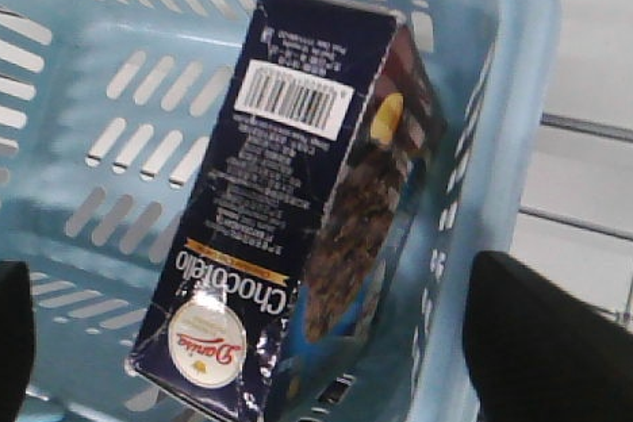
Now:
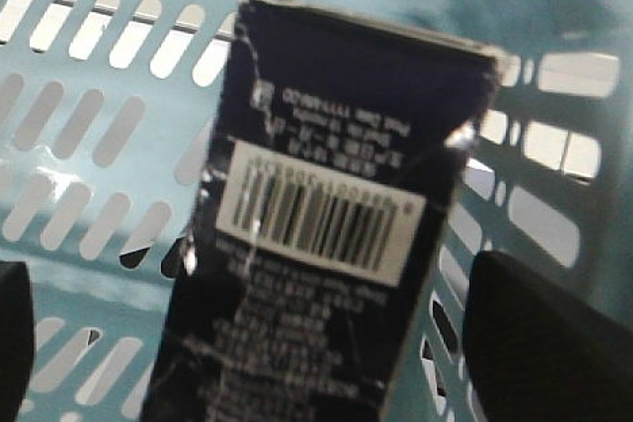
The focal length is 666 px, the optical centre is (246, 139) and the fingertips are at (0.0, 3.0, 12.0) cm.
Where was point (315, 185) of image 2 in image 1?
[291, 80]
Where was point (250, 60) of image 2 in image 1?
[263, 17]
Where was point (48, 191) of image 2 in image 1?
[130, 207]
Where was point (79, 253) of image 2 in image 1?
[148, 256]
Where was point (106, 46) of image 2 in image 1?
[187, 101]
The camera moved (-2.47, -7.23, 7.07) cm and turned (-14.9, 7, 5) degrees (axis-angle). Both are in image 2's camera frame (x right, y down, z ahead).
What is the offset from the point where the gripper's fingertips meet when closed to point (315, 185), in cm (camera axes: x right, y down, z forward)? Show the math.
Match in image 1: (291, 80)
Lens distortion: small
Corrected for the turn = (291, 80) rotated by (14.9, -7, -5) degrees = (196, -103)
Disparity in y = -103 - 185 = -288 px
Pixels from centre = -103 - 139 = -242 px
Depth = (focal length * move down - pixels from centre * move ahead) / disparity = (666 * (-7.23) - (-242) * 7.07) / (-288) = (-4815.18 - (-1710.94)) / (-288) = -3104.24 / (-288) = 10.8 cm
Right of the camera = (x - centre x) * depth / focal length = (315 - 246) * 10.8 / 666 = 1.1 cm
Down from the camera = (y - centre y) * depth / focal length = (185 - 139) * 10.8 / 666 = 0.7 cm
Offset = (right, down, depth) - fingertips = (1.1, 0.7, 10.8) - (0.0, 3.0, 12.0) = (1.1, -2.3, -1.2) cm
Is that point where the fingertips would close? no
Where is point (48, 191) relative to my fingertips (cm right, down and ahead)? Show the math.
Match in image 1: (130, 207)
Lens distortion: small
Corrected for the turn = (130, 207) rotated by (14.9, -7, -5) degrees = (42, 46)
Disparity in y = 46 - 191 = -145 px
Pixels from centre = 46 - 139 = -93 px
Depth = (focal length * move down - pixels from centre * move ahead) / disparity = (666 * (-7.23) - (-93) * 7.07) / (-145) = (-4815.18 - (-657.51)) / (-145) = -4157.67 / (-145) = 28.7 cm
Right of the camera = (x - centre x) * depth / focal length = (48 - 246) * 28.7 / 666 = -8.5 cm
Down from the camera = (y - centre y) * depth / focal length = (191 - 139) * 28.7 / 666 = 2.2 cm
Offset = (right, down, depth) - fingertips = (-8.5, 2.2, 28.7) - (0.0, 3.0, 12.0) = (-8.5, -0.8, 16.7) cm
Is that point where the fingertips would close? no
